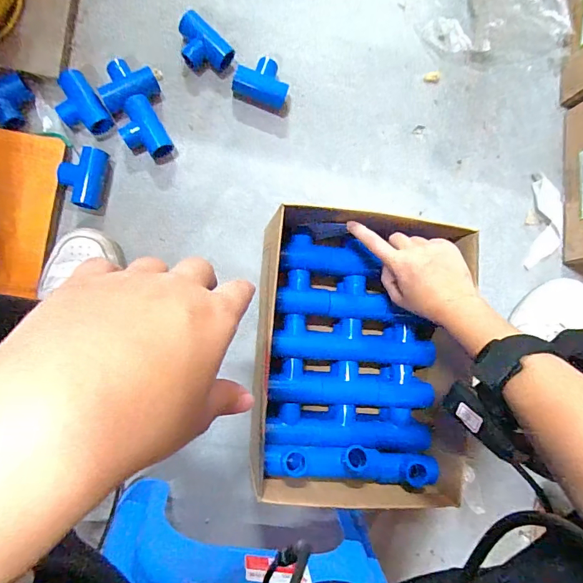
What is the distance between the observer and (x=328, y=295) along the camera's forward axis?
1.558ft

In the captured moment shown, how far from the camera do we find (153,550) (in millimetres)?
376

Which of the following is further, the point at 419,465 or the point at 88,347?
the point at 419,465

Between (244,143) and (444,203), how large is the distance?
283mm

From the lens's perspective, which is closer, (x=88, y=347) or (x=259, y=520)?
(x=88, y=347)

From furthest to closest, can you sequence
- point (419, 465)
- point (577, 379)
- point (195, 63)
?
point (195, 63) > point (419, 465) > point (577, 379)

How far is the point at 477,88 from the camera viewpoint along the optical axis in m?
0.580

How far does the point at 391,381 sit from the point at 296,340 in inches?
5.02

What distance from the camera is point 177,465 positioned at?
511mm

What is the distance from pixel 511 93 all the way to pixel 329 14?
27.2 centimetres

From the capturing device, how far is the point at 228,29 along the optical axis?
527 millimetres

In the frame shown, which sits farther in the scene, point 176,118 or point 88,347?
point 176,118

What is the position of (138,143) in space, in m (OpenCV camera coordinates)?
(-0.189, -0.183, 0.507)

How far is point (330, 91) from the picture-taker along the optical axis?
54.7cm

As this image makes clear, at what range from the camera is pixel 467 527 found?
558mm

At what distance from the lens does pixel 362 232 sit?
16.77 inches

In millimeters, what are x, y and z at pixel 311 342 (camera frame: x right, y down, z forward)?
(23, 61, 483)

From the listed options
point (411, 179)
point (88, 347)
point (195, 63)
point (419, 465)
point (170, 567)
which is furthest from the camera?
point (411, 179)

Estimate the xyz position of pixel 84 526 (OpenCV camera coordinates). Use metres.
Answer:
(-0.253, 0.287, 0.490)

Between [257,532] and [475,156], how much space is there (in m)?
0.584

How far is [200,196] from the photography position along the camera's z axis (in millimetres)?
528

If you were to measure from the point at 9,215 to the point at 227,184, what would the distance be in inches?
10.05

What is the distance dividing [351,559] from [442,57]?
2.059 ft
